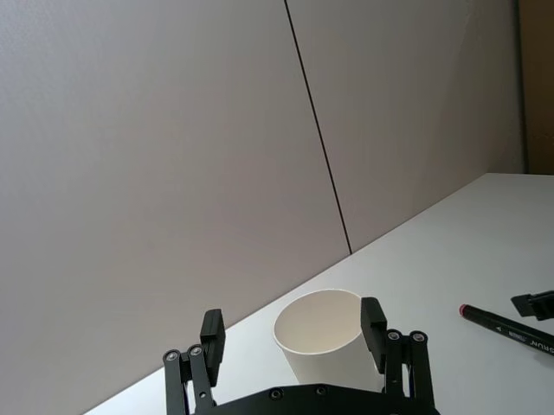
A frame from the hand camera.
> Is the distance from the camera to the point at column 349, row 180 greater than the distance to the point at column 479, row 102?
nope
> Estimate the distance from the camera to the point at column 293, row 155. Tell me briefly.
It's 52.6 centimeters away.
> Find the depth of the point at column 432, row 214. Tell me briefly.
Roughly 66.7 centimeters from the viewpoint.
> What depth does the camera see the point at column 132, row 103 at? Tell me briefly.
Approximately 41.0 centimeters.
